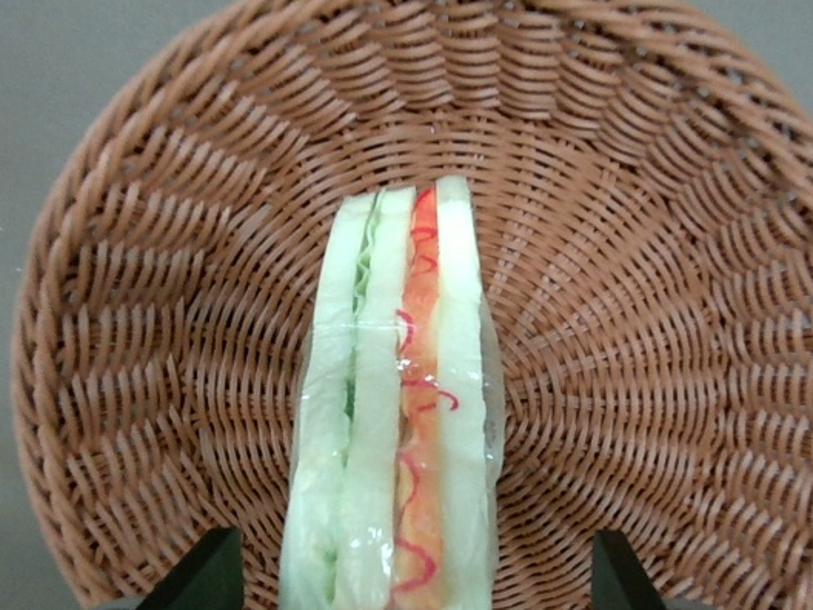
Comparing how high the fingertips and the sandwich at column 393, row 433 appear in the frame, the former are lower.
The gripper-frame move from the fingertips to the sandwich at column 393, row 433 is 1 cm to the left, 3 cm up and 1 cm back.
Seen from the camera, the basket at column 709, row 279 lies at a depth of 23 cm.
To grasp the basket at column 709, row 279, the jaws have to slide right.
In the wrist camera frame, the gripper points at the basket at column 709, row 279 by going up.
